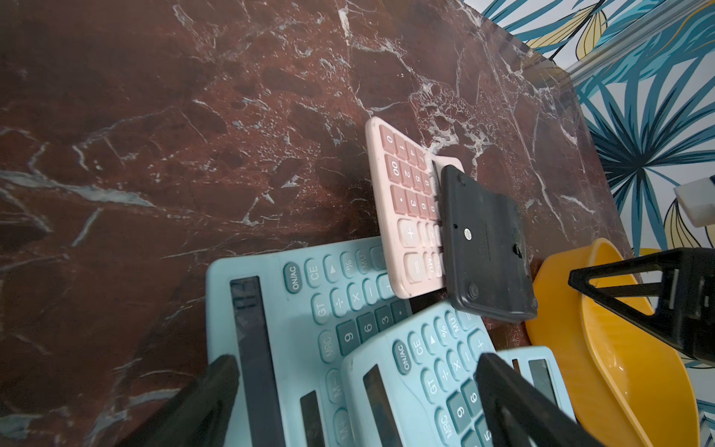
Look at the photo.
Prompt: how far ahead of the gripper tips is the overlapping light blue calculators at (293, 310) along its axis
Response: about 4.8 cm

Prompt: What's the lateral misalignment of the overlapping light blue calculators at (293, 310) relative to the jaws?
Response: left: 3.8 cm

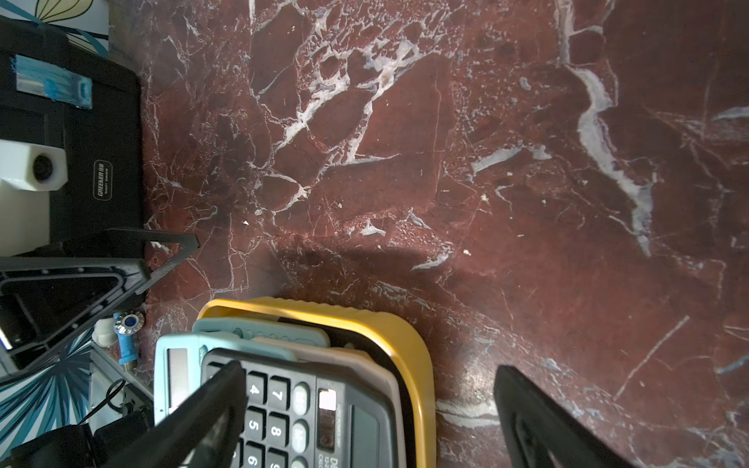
Prompt: how far ahead of the gripper tips is the storage box at (405, 344) along its axis
Response: about 6.4 cm

Prompt: What's the lateral misalignment of the storage box at (405, 344) relative to the jaws?
Response: right: 2.4 cm

